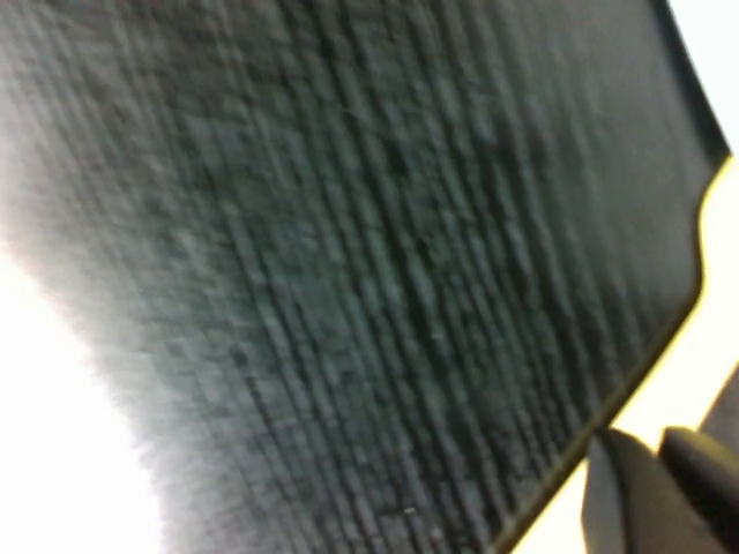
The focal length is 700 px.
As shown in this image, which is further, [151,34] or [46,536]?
[46,536]

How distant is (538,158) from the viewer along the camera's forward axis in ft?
0.474

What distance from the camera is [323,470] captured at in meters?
0.159

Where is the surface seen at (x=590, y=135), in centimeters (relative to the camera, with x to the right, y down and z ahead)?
(4.6, -3.2, 14.4)

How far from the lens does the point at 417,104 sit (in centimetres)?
14.2

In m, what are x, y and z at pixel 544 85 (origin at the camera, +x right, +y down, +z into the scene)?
(0.036, -0.042, 0.142)

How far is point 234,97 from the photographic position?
0.142 metres

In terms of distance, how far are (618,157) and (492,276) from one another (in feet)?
0.115

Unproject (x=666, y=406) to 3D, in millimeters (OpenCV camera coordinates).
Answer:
(65, 25, 153)

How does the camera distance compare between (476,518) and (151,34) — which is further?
(476,518)

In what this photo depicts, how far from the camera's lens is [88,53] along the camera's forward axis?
5.53 inches

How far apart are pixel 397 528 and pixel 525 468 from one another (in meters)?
0.032

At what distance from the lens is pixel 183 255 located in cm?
14.9

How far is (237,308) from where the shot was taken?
0.495 ft

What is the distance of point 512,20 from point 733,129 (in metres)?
0.050

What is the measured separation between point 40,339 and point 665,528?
127mm

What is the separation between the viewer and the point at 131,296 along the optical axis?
0.492ft

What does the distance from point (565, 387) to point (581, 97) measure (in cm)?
6.2

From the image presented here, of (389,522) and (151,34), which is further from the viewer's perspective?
(389,522)

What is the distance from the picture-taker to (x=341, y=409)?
156mm

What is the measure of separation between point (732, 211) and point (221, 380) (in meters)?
0.113
